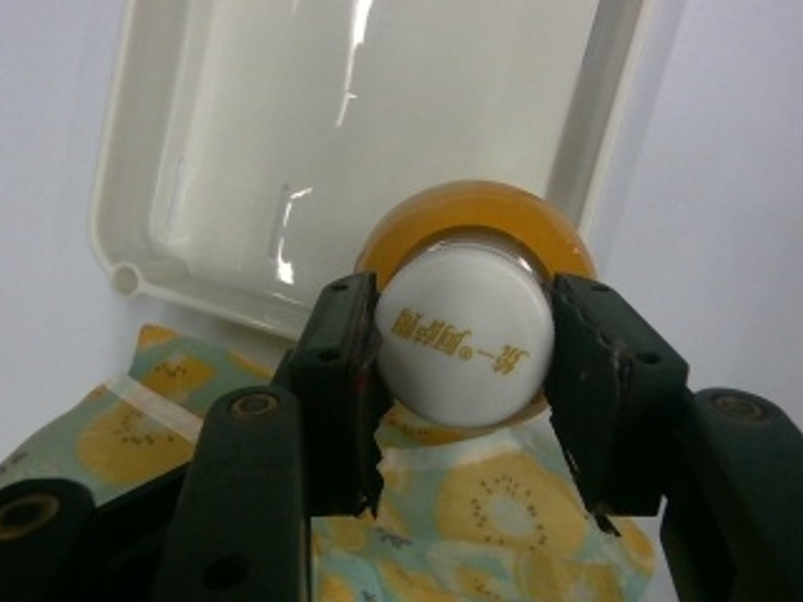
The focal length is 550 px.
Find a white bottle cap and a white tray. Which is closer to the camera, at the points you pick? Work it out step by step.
White bottle cap: pixel (462, 309), depth: about 9.3 cm
White tray: pixel (302, 109), depth: about 25.2 cm
Comparison: 9.3 < 25.2
Closer to the camera: white bottle cap
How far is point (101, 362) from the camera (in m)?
0.284
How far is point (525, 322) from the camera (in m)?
0.092
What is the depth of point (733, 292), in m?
0.235
